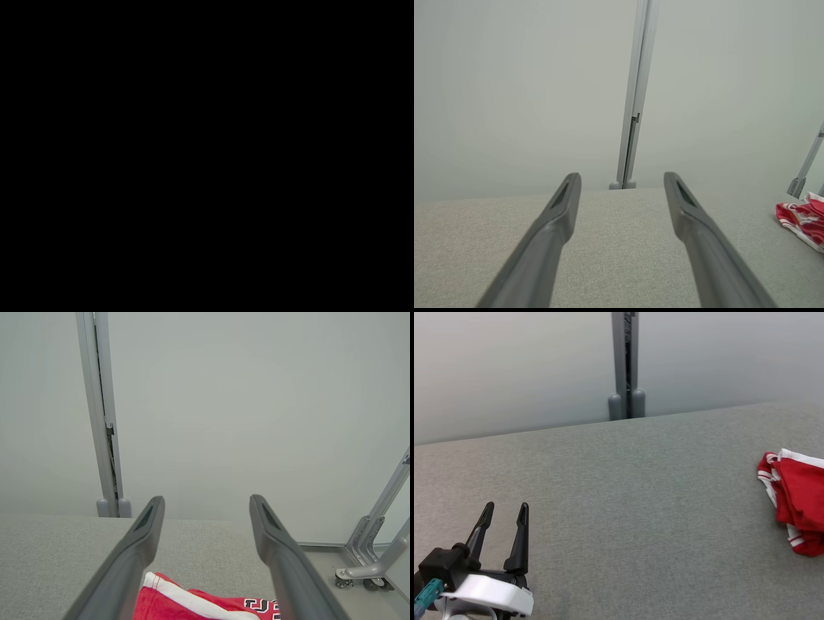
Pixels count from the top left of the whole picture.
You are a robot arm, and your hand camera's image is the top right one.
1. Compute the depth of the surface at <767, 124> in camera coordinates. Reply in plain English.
Estimated at 88 cm.
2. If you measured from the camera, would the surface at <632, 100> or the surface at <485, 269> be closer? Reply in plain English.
The surface at <485, 269>, I think.
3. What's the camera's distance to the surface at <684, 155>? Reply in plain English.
About 84 cm from the camera.
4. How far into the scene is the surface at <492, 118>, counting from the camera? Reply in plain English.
59 cm or so.
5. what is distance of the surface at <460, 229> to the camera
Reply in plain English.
Around 32 cm.
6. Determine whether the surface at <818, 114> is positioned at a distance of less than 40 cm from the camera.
no
